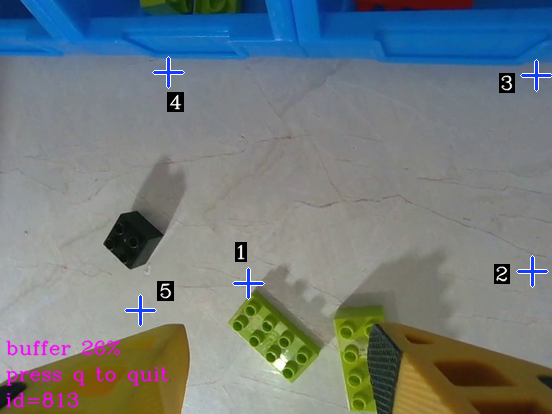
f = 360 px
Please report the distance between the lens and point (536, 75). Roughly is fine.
0.21 m
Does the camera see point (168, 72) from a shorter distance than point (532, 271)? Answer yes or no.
no
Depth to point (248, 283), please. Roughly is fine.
0.27 m
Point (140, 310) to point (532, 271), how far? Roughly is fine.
0.29 m
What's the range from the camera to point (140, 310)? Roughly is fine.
0.31 m
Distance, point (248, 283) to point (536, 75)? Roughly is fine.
0.23 m
